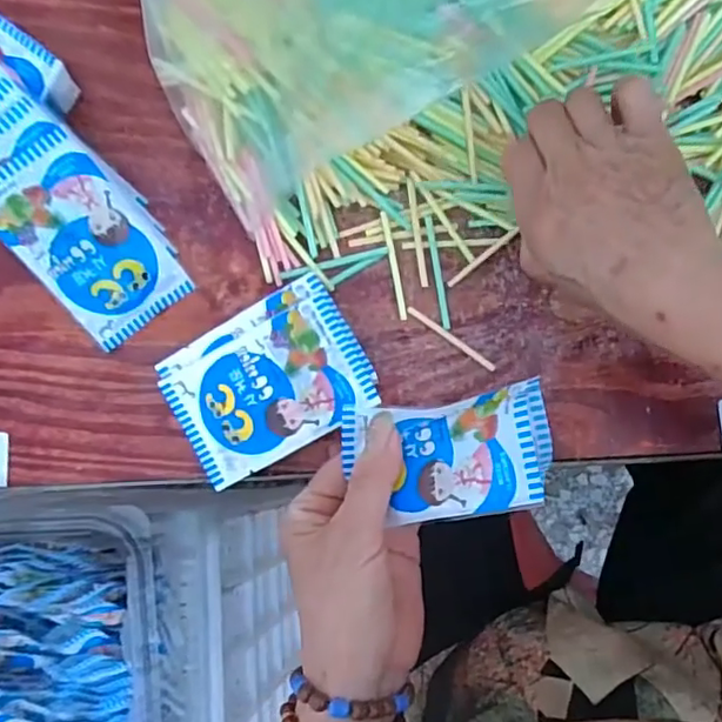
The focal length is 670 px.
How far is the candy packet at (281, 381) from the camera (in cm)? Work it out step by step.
Endpoints: (180, 428), (352, 330)
True span: about 11.0 cm
Span in pixels = sqrt((352 - 180)^2 + (428 - 330)^2) = 198 px
Distance from the camera = focal length * true span / span in pixels = 670 * 11.0 / 198 = 37.2 cm
